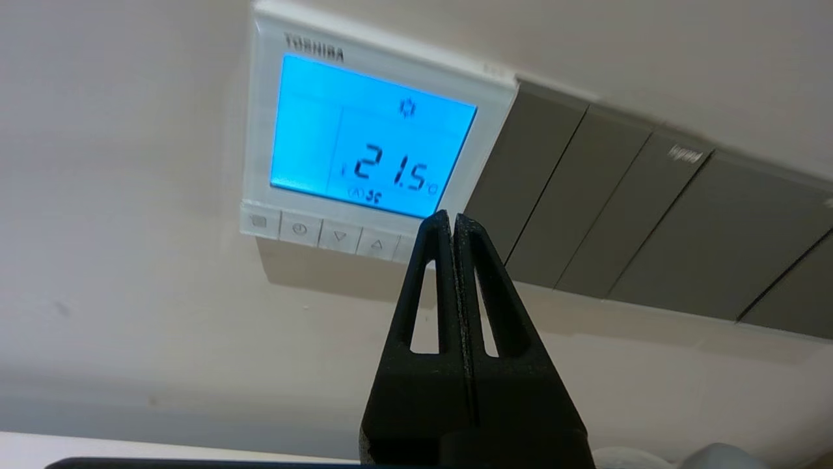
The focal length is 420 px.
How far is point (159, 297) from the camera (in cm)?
21.6
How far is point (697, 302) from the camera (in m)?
0.219
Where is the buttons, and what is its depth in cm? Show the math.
Position in the image: (339, 236)
Endpoints: (321, 233), (358, 242)
Apparent size = √((358 − 321)² + (242 − 233)²) = 38 px
True size ≈ 1.6 cm
Distance = focal length × true size / apparent size = 420 × 1.6 / 38 = 17.7 cm
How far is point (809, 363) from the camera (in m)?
0.281
